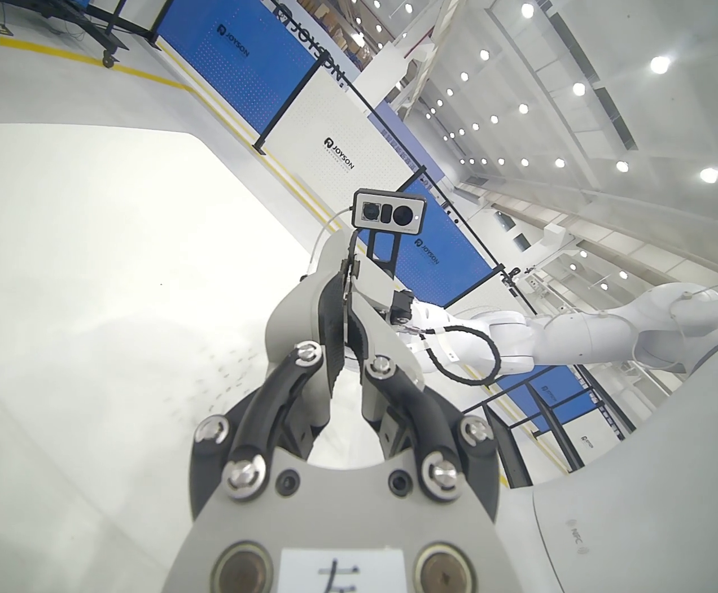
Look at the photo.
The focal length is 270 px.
Tell me the distance between the white tabletop at (111,253) and the spot at pixel (338,129). Measure in m. about 2.70 m
Find the depth of the white tabletop at (111,253). Measure in m. about 0.27 m
Would you say the spot at pixel (614,267) lies more than 7 m from where the camera is? Answer yes or no. no
If I'm looking through this camera, how far away is the spot at pixel (642,337) in m? about 0.39 m
How far is the spot at pixel (338,129) from where the picture was taken in m? about 2.50 m
Is the gap between the camera and the spot at pixel (319,62) smaller than 1 m? Answer yes or no. no
At what distance from the camera does the spot at pixel (598,239) appear in m? about 4.96 m
